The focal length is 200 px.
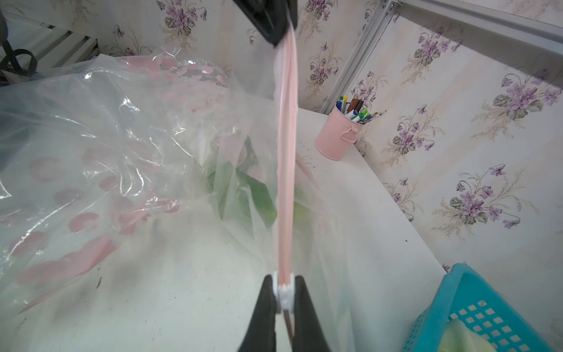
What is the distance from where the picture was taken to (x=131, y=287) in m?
0.203

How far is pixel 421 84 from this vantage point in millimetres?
534

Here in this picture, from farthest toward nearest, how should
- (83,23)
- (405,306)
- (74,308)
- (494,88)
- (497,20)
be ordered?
(83,23) → (494,88) → (497,20) → (405,306) → (74,308)

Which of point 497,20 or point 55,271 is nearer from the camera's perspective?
point 55,271

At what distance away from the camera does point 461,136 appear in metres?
0.455

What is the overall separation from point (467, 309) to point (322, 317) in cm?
21.8

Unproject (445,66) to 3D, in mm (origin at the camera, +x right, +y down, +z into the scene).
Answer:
(401, -250, 489)

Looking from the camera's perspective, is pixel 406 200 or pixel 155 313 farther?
pixel 406 200

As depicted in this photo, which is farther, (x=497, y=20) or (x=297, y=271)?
(x=497, y=20)

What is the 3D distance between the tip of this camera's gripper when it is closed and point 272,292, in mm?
15

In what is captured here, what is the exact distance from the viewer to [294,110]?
92 millimetres

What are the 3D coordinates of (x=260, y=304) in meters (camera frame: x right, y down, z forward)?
(-0.009, 0.046, 0.075)

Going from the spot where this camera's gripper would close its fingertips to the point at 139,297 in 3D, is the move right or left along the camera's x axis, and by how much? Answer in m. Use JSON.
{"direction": "left", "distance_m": 0.148}

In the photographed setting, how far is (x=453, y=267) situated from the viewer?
27.3cm

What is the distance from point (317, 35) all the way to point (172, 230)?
0.653m

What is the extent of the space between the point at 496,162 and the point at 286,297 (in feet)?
1.794

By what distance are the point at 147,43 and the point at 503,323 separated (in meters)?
0.871

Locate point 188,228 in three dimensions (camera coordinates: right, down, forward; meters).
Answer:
(-0.127, 0.067, 0.266)

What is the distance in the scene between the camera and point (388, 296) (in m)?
0.327

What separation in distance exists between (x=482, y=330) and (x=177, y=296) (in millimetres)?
416

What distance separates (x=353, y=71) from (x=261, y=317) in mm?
799

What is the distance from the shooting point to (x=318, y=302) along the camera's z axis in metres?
0.272

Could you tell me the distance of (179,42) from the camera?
537 millimetres

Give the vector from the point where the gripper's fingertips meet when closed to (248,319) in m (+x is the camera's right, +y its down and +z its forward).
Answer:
(-0.041, 0.104, 0.131)

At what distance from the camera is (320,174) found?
1.580 ft

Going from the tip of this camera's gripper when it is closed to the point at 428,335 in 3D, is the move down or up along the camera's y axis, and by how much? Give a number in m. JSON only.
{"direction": "down", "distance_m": 0.090}

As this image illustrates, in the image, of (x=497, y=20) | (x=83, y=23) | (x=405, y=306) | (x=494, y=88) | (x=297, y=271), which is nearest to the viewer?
(x=297, y=271)
